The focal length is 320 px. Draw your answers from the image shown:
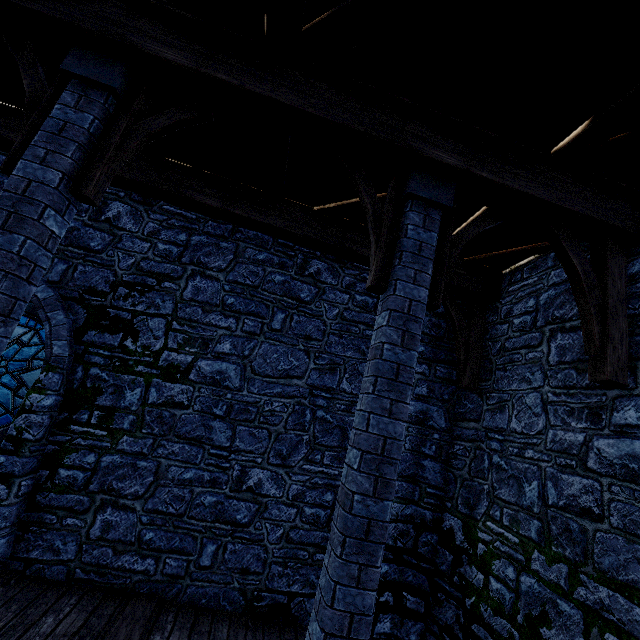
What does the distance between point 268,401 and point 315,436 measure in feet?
3.11

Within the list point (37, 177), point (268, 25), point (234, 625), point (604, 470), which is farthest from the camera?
point (234, 625)

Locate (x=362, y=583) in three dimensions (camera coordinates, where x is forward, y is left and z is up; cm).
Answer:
(234, -31, -193)

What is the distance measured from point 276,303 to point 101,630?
15.1 feet

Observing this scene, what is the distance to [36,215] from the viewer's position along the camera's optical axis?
8.27ft

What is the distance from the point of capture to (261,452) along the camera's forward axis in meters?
4.98

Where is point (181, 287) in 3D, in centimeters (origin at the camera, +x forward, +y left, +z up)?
(534, 231, 54)

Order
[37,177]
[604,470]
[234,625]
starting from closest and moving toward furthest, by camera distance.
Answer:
[37,177] → [604,470] → [234,625]

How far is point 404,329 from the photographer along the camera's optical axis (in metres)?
2.85

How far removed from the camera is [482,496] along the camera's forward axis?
4.59 m

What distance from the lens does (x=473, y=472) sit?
193 inches

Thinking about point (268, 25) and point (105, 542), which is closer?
point (268, 25)

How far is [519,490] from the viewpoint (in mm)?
4031

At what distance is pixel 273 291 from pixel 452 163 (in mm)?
3421

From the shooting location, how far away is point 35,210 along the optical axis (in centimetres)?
252

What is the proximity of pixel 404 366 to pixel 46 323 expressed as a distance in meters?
5.20

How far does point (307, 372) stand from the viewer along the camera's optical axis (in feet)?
17.7

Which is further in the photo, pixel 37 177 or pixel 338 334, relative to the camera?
pixel 338 334

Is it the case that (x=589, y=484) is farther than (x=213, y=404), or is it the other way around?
(x=213, y=404)

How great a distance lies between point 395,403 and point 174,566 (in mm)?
4187

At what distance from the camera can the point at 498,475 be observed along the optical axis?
4.42 m

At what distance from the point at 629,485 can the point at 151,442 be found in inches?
222

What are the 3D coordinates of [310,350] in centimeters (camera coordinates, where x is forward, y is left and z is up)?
(549, 16, -52)
